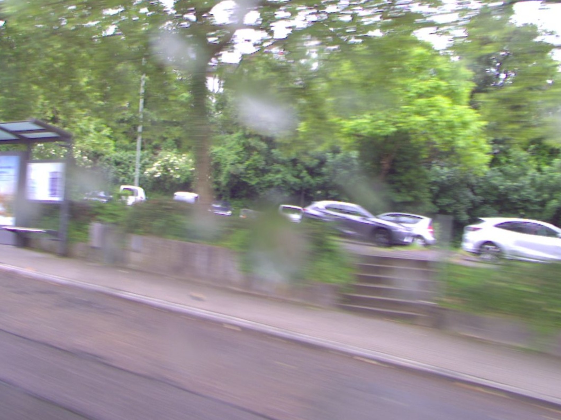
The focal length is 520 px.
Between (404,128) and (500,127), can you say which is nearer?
(500,127)

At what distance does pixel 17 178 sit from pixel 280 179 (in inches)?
1066

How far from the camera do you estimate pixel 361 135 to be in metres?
24.8

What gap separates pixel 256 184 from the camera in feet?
130

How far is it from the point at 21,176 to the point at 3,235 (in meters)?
1.54

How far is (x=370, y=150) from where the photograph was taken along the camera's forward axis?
26.6m

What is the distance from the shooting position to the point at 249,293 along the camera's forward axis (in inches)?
389

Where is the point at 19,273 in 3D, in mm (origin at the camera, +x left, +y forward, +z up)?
(5062, 9661, -1187)

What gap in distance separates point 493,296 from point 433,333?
107 centimetres

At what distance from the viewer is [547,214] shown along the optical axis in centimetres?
4003

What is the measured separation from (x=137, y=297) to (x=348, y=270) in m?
3.96

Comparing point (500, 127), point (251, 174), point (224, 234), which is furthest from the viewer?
point (251, 174)

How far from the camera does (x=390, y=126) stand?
2329 cm

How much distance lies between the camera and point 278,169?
129ft

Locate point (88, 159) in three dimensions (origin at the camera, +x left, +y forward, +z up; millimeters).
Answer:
(15847, 41736, 4036)

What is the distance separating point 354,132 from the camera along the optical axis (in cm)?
2349

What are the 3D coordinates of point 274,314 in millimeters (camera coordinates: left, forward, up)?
(99, 8248, -1596)

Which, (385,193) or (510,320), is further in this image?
(385,193)

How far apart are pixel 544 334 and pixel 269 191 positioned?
3214 cm

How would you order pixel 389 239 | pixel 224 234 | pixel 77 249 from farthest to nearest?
pixel 389 239 > pixel 77 249 > pixel 224 234

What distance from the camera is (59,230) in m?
12.7

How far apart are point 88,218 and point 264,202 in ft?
96.3

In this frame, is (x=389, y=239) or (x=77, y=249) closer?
(x=77, y=249)
